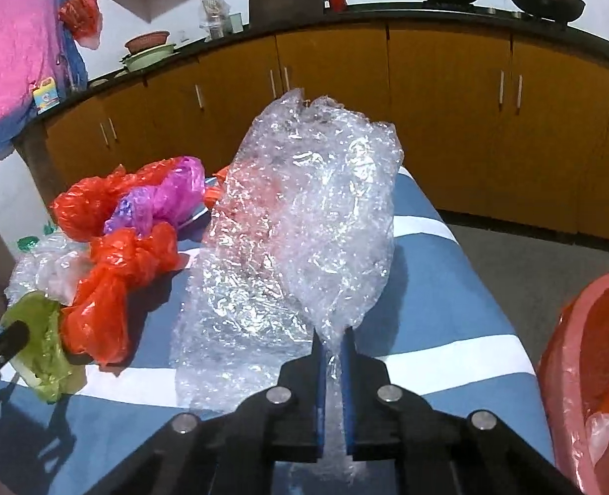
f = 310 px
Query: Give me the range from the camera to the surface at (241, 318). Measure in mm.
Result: 144
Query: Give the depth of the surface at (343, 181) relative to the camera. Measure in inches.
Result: 5.2
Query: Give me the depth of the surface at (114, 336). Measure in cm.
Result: 17.3
